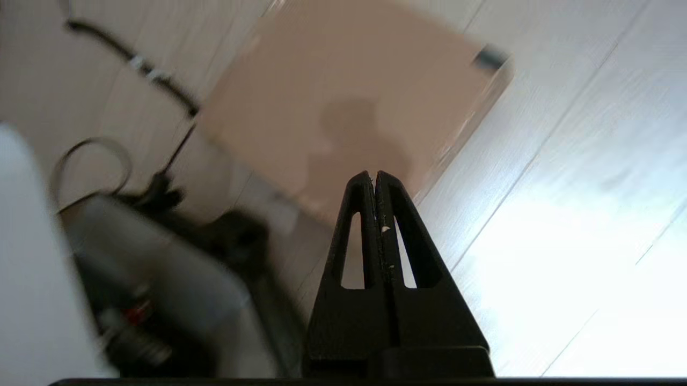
Prompt: Is the point at 109,37 more in the foreground than the point at 477,302? Return a boolean.
Response: false

Prompt: i need the depth for the point at 169,36
Give it in inches. Digits only.
Response: 28

Prompt: Need depth of the point at 592,237 from the camera. Give it in inches. Digits only.
Response: 19

